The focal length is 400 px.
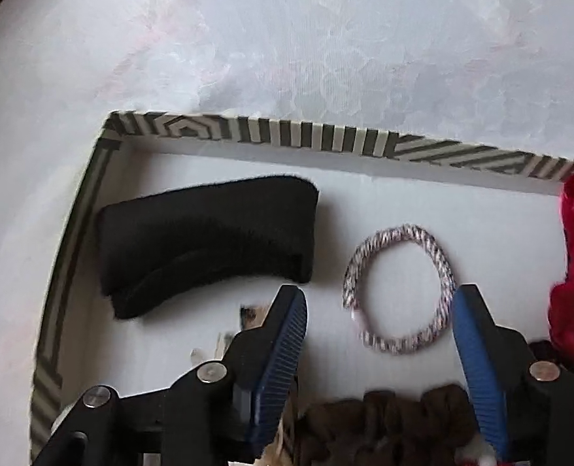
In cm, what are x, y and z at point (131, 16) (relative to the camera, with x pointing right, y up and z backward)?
(-10.9, 13.3, -22.1)

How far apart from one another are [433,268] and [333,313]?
0.177ft

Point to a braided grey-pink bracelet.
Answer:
[399, 285]

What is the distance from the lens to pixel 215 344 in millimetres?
179

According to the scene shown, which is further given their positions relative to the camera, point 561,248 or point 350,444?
point 561,248

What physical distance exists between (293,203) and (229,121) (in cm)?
5.3

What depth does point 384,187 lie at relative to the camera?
204 millimetres

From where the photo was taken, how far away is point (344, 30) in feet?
0.683

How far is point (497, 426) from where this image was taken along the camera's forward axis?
0.066 m

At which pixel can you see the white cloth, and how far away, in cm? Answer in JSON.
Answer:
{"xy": [380, 14], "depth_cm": 20.7}

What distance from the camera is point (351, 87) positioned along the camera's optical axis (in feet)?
0.680

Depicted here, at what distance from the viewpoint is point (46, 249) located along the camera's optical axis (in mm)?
200

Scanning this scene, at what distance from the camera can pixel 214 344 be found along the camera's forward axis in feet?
0.586

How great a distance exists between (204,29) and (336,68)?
0.084m

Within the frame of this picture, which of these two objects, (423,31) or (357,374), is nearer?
(357,374)

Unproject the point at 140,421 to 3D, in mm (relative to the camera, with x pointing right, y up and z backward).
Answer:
(-34, -41, -77)

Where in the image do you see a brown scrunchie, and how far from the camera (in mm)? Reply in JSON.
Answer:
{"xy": [386, 432], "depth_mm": 143}

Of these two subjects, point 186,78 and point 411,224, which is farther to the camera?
point 186,78

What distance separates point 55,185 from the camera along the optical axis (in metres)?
0.213

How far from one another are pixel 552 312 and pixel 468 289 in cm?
7.8

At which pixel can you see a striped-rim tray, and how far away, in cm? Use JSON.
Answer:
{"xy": [316, 136], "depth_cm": 18.5}
